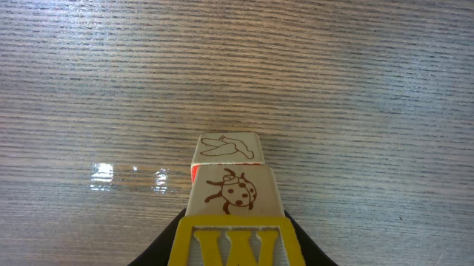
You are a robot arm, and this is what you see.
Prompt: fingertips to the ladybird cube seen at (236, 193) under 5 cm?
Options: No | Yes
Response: Yes

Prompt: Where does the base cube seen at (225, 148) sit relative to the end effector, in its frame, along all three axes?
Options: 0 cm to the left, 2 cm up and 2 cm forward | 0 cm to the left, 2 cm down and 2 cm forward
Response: 0 cm to the left, 2 cm up and 2 cm forward

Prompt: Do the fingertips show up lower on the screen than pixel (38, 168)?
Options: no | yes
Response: yes

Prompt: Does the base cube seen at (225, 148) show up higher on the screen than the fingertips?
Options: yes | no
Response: yes

